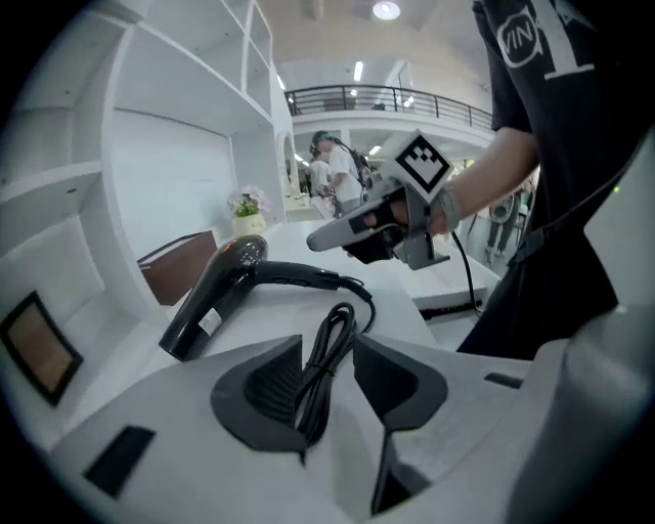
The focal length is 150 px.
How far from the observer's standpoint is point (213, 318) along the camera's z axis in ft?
0.510

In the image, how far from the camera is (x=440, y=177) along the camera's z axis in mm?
133

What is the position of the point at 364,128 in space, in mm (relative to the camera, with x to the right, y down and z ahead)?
(869, -3207, 2991)

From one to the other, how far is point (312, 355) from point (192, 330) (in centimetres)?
13.6

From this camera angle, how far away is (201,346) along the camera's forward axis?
0.438ft

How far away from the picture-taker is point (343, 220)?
0.540 ft

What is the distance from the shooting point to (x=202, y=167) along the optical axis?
0.460 metres

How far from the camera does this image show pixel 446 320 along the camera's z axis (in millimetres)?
299

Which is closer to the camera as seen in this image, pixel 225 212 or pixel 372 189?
pixel 372 189

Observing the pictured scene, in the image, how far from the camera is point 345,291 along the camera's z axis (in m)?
0.244

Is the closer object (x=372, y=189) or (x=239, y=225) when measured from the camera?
(x=372, y=189)

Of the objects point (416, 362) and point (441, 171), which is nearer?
point (416, 362)

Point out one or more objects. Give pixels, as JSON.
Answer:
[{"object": "cord", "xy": [325, 352]}]

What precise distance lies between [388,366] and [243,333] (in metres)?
0.182

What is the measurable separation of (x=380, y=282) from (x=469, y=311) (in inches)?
10.53

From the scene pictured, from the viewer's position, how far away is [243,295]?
8.29 inches

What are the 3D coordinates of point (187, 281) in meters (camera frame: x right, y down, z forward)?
(-0.306, 0.045, 0.266)

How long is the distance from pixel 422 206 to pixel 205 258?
1.480 feet
